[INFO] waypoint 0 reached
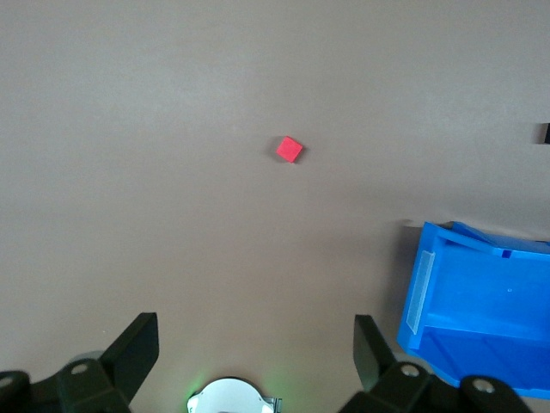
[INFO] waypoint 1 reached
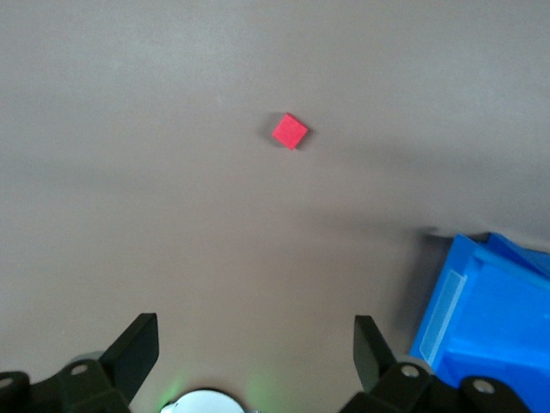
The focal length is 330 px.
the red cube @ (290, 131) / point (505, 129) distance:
278 millimeters
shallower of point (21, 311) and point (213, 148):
Point (213, 148)
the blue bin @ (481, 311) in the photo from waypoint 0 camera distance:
645 millimeters
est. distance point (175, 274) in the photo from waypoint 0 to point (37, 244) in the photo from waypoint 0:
279 millimeters
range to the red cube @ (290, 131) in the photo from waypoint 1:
419 millimeters
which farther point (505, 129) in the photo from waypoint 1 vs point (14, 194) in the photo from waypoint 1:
Point (14, 194) in the photo from waypoint 1
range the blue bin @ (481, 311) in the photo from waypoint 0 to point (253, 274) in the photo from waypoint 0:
452 millimeters
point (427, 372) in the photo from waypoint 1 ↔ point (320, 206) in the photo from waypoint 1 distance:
371 millimeters
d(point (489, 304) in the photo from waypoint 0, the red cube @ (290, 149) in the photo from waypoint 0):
490 millimeters
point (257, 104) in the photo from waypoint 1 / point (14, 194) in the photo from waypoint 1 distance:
392 millimeters
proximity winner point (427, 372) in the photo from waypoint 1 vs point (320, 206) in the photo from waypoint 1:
Point (427, 372) in the photo from waypoint 1
